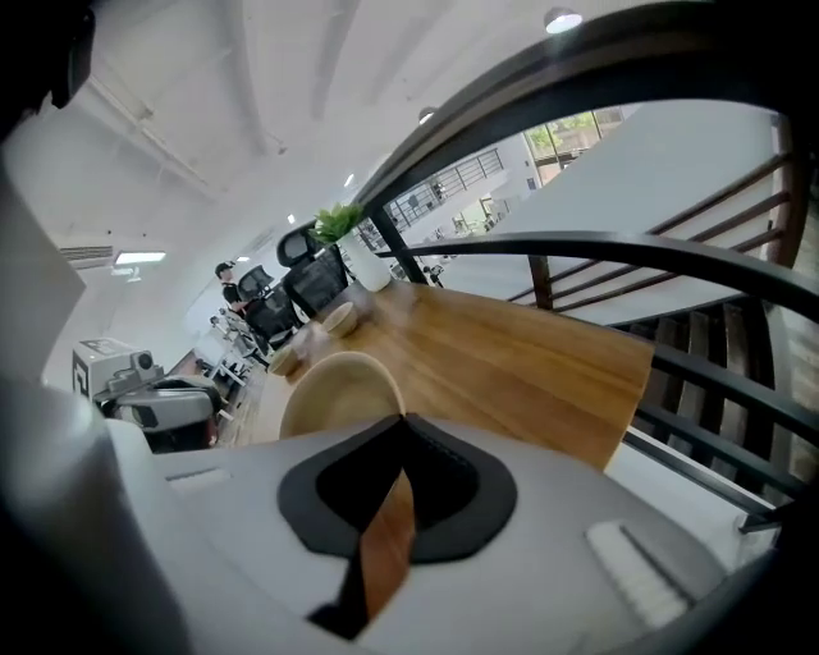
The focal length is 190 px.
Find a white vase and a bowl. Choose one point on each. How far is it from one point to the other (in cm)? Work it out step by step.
White vase: pixel (371, 269), depth: about 62.3 cm
Bowl: pixel (337, 326), depth: about 52.0 cm
Difference across the image: about 20.5 cm
Depth difference = 62.3 - 52.0 = 10.3 cm
Distance = sqrt(difference across the image^2 + depth difference^2) = sqrt(20.5^2 + 10.3^2) = 22.9 cm
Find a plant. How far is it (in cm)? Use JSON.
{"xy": [334, 224], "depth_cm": 52.3}
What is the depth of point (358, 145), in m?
3.898
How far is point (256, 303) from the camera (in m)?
1.359
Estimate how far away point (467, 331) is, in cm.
29.5
